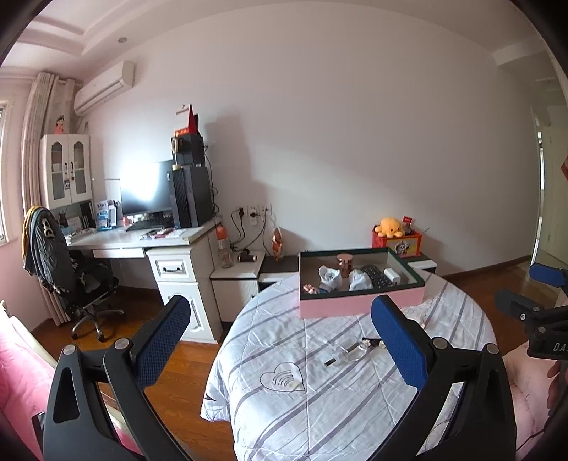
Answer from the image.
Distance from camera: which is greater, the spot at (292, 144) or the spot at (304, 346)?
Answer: The spot at (292, 144)
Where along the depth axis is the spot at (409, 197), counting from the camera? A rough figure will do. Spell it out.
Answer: Five feet
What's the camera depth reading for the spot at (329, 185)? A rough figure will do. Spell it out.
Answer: Five feet
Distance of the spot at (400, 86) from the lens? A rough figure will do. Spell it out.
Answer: Four feet
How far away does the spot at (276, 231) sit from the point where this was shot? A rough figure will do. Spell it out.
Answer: Five feet
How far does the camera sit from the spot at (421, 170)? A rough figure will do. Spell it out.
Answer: Four feet
